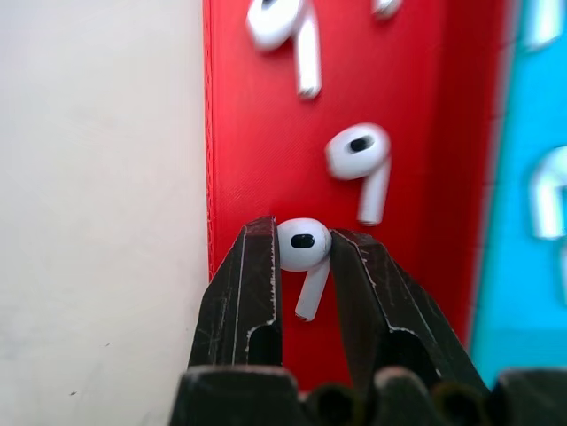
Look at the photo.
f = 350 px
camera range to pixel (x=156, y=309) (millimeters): 121
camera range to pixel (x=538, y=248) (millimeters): 113
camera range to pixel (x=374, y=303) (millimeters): 65
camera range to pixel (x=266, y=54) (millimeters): 106
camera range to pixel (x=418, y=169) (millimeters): 112
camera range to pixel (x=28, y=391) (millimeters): 123
